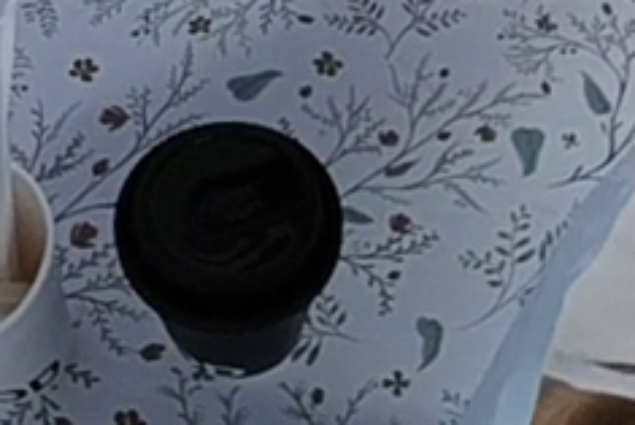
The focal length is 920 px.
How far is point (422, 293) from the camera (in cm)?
46.1
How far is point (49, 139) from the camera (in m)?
0.492
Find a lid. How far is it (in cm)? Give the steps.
Pixel: (228, 212)
Opposite edges: (117, 227), (339, 227)
Size in the image = 339 - 117 = 222 px
Actual size ≈ 8.5 cm
Distance from the camera = focal length · actual size / size in the image = 920 · 8.5 / 222 = 35.2 cm
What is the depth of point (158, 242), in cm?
33.4
